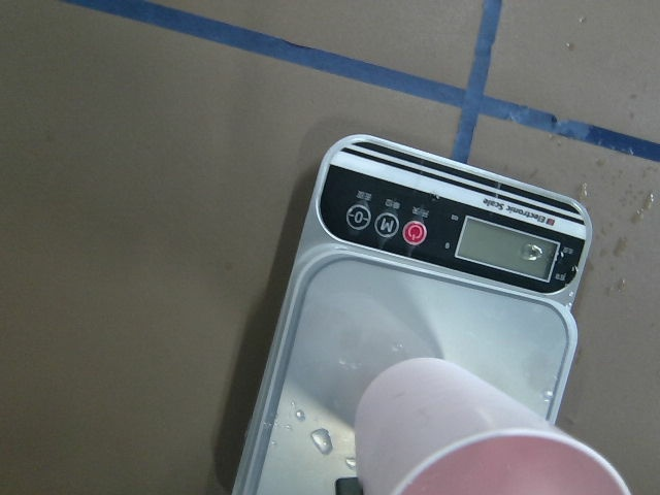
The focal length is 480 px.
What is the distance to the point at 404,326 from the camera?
0.223m

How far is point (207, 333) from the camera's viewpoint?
0.795ft

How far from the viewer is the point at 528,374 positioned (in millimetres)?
236

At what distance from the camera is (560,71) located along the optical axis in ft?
0.857

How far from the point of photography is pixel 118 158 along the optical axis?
0.746 ft

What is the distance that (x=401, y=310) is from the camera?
8.75 inches

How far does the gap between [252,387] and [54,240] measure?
0.119m

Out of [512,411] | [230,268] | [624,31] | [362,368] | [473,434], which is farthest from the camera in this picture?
[624,31]

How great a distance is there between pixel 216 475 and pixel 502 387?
0.503 ft

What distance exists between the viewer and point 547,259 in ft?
0.814

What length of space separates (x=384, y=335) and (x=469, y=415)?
6.8 centimetres

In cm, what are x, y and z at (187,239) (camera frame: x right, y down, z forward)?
(-7.1, -0.5, 23.6)

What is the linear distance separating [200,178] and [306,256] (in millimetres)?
65

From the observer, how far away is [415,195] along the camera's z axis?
0.233 m

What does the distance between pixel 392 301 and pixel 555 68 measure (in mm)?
159

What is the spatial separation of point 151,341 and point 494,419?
16.4 cm

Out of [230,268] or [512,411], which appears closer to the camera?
[512,411]

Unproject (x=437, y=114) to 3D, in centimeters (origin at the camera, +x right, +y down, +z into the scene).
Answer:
(5.6, -7.1, 25.2)

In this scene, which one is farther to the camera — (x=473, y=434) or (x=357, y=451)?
(x=357, y=451)

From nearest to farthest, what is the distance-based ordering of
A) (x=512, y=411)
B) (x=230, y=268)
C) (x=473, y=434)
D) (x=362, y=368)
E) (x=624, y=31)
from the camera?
(x=473, y=434), (x=512, y=411), (x=362, y=368), (x=230, y=268), (x=624, y=31)

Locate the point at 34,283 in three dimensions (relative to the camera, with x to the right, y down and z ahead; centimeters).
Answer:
(-14.0, 1.5, 22.6)

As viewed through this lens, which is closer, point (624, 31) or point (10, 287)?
point (10, 287)

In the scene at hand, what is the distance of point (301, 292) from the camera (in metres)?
0.215
